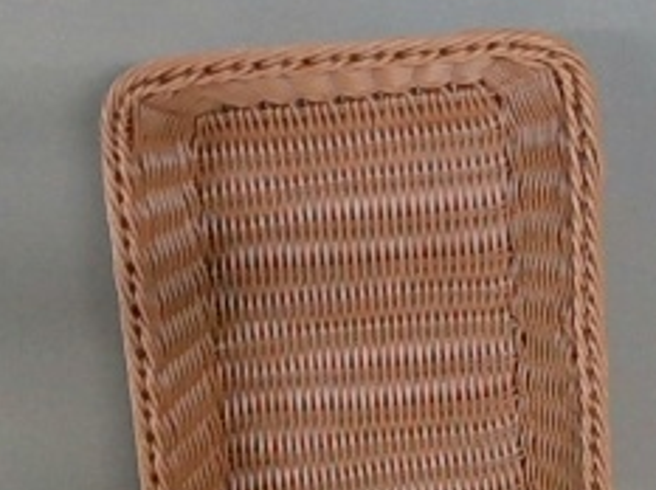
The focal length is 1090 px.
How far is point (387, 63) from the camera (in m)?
0.55
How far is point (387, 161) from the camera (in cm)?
59.6
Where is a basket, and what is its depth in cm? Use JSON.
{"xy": [356, 226], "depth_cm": 60.2}
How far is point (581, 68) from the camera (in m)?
0.54
